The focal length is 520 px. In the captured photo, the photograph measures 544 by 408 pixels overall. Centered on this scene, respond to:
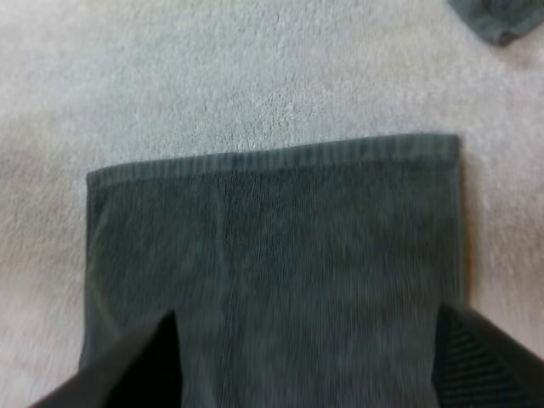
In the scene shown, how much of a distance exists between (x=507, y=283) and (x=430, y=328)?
5.2cm

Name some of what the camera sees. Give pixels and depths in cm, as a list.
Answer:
- towel (280, 247): 37.0 cm

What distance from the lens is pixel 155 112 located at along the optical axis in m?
0.447

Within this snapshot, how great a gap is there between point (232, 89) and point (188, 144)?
5.8cm

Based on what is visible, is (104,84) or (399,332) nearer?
(399,332)

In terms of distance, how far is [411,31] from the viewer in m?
0.348

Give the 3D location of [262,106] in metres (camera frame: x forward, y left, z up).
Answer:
(0.396, 0.012, 0.081)

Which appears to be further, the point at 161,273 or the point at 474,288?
the point at 161,273

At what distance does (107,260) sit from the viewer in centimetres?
44.6

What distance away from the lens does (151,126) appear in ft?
1.467

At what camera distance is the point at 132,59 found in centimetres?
46.9

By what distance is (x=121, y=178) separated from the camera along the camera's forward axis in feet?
1.491

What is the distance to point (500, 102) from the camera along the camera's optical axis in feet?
1.033

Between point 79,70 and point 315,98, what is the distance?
25.7cm

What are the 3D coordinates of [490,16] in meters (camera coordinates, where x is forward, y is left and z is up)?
(0.318, -0.129, 0.119)

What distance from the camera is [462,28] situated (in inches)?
13.06

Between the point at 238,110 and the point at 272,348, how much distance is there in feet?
0.597
